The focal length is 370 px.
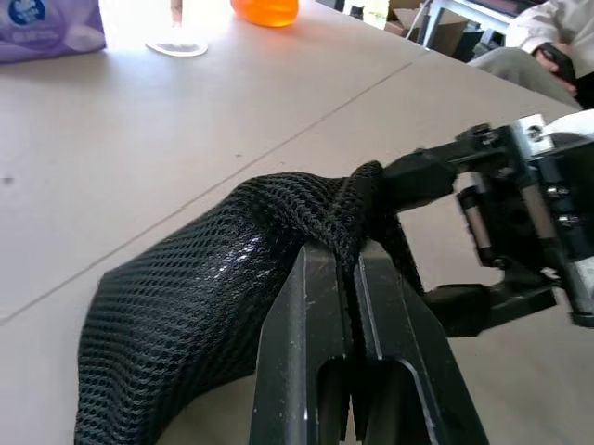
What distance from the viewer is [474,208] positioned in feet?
0.521

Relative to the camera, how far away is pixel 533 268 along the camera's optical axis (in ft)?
0.460

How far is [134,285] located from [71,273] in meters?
0.063

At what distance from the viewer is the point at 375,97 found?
40.1 centimetres

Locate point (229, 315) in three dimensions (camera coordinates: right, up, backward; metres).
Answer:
(-0.021, -0.028, -0.112)

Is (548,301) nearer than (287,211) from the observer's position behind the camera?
No

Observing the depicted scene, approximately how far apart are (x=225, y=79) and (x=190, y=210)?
0.196 meters

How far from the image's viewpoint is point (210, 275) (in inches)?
4.59

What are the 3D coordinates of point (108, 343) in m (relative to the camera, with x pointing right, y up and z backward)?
(-0.072, -0.046, -0.137)

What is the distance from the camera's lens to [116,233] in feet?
0.671

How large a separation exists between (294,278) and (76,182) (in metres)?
0.206

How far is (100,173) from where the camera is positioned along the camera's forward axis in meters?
0.235

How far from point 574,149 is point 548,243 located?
33 millimetres

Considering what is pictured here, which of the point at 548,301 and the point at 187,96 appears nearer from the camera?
the point at 548,301

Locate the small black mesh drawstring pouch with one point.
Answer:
(213,298)

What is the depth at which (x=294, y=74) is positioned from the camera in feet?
1.333

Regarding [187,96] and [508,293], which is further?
[187,96]

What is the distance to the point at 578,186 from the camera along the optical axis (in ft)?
0.392
